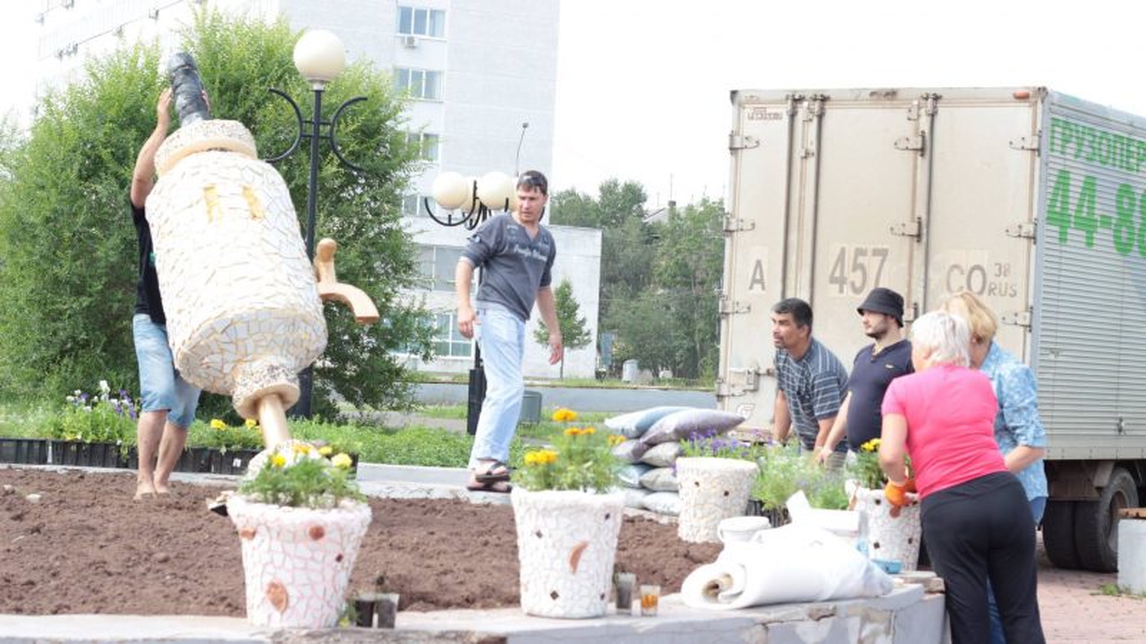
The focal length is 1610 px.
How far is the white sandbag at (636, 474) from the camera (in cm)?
1036.7
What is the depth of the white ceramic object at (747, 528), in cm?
712.9
